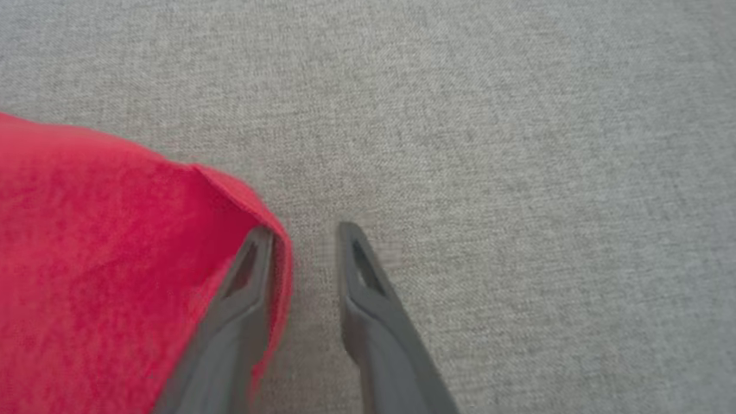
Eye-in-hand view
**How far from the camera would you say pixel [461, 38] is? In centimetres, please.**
Around 15.7 cm.

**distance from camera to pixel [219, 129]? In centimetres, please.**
Around 13.5 cm.

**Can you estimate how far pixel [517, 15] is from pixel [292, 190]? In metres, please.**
Around 0.107 m.

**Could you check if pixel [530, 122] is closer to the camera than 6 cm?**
No.

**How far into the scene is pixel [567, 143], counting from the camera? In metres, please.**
Around 0.142 m.

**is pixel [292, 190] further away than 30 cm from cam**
No.

